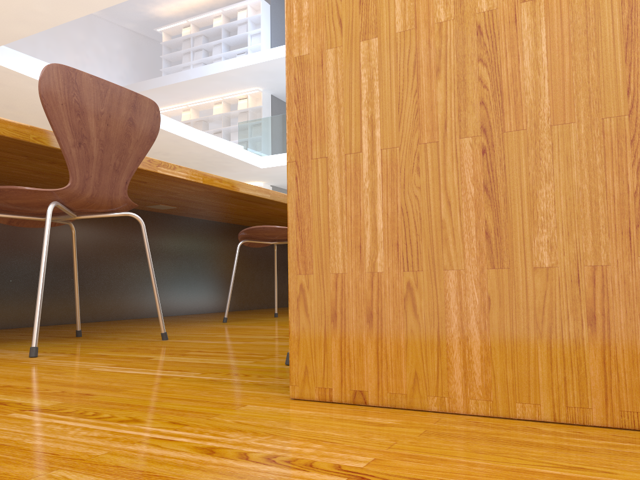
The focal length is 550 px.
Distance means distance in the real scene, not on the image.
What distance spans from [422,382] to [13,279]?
209 cm

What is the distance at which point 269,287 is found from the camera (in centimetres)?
389

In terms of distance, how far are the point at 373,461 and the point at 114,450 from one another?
9.3 inches

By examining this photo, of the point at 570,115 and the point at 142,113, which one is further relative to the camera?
the point at 142,113

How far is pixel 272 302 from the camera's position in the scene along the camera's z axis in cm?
391

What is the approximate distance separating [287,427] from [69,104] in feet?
3.63

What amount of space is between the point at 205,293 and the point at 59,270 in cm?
99

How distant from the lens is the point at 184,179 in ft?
6.87

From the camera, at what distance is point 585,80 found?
578 millimetres

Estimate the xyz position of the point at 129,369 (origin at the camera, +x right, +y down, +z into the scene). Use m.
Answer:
(-0.35, 0.24, 1.02)

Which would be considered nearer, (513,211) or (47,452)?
(47,452)

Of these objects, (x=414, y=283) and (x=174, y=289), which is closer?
(x=414, y=283)

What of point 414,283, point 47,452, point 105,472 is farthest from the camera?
point 414,283

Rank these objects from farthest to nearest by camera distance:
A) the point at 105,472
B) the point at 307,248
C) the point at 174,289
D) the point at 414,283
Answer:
the point at 174,289
the point at 307,248
the point at 414,283
the point at 105,472

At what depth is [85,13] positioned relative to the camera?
5390mm

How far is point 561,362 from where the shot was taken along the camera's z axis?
570mm

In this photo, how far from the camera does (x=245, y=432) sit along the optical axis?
0.56 m

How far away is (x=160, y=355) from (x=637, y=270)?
3.17 ft

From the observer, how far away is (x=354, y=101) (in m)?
0.70

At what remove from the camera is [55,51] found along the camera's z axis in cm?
1215

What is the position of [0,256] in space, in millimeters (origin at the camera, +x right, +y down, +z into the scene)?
(-1261, 65, 2187)

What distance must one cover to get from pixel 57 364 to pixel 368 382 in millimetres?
736

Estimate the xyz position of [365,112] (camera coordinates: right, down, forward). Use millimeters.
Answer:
(57, -159, 693)
